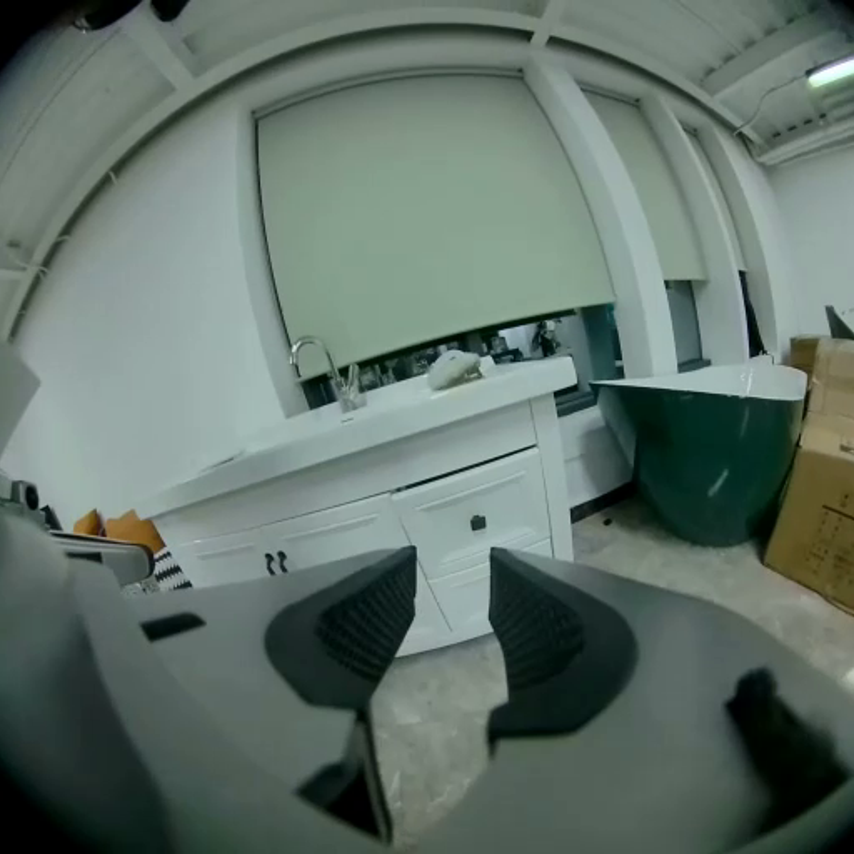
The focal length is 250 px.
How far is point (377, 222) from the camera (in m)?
0.89
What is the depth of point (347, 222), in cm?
87.5
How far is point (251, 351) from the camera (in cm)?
76.7
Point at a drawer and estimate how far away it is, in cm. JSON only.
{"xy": [464, 514], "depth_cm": 47.6}
